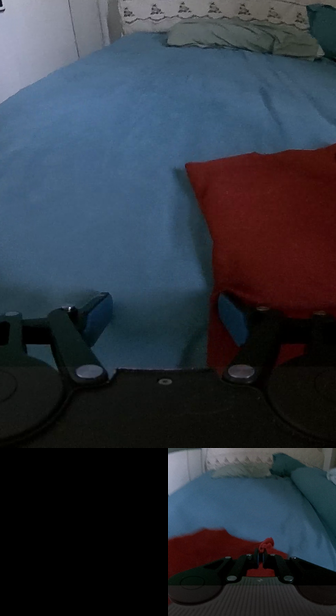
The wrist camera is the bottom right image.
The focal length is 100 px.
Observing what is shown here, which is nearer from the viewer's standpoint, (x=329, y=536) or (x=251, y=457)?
(x=329, y=536)

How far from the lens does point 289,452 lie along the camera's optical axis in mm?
841

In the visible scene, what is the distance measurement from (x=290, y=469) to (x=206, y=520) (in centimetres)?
100.9

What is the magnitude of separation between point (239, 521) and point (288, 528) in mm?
187

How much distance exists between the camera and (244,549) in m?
0.259

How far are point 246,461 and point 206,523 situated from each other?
1110 millimetres

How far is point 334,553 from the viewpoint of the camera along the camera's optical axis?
228 millimetres

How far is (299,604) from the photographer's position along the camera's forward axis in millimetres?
33

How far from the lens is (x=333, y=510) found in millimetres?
275

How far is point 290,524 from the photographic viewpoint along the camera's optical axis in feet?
1.155

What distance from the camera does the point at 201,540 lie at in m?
0.276

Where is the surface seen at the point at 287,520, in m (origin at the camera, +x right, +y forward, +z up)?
(0.141, 0.368, 0.045)

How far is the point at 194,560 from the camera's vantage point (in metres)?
0.221

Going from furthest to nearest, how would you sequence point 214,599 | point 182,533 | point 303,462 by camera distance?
point 303,462 → point 182,533 → point 214,599

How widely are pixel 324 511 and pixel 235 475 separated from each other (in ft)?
2.869

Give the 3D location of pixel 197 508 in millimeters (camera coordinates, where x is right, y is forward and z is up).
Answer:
(-304, 458, 128)

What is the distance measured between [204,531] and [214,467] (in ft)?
4.287

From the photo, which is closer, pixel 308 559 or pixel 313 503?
pixel 308 559

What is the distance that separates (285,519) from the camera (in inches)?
14.85

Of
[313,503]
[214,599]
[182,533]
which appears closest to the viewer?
[214,599]

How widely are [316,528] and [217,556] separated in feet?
1.214

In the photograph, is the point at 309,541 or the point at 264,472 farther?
the point at 264,472

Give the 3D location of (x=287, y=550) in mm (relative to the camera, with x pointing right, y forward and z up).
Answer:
(102, 257, -53)
